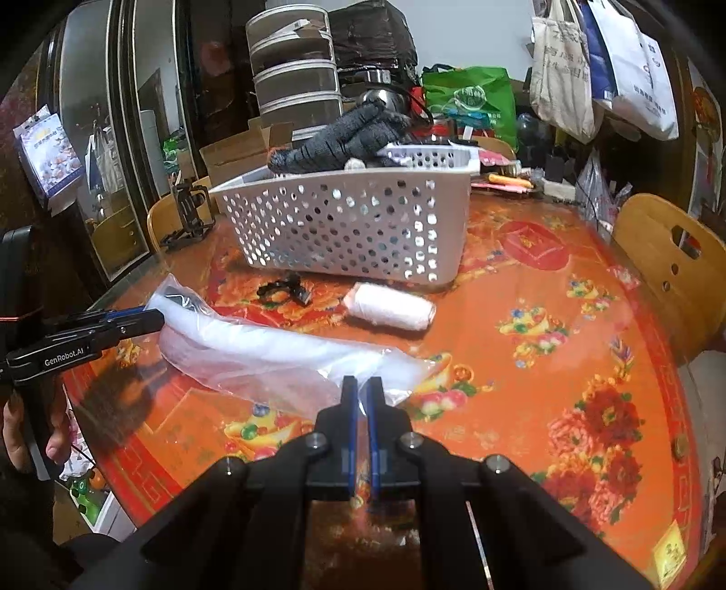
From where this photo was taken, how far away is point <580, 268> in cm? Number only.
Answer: 27.9
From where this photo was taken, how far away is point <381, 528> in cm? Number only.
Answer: 11.7
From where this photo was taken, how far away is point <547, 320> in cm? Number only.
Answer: 21.9
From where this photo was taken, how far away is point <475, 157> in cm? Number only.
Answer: 23.5
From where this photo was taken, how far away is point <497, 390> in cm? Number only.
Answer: 17.6
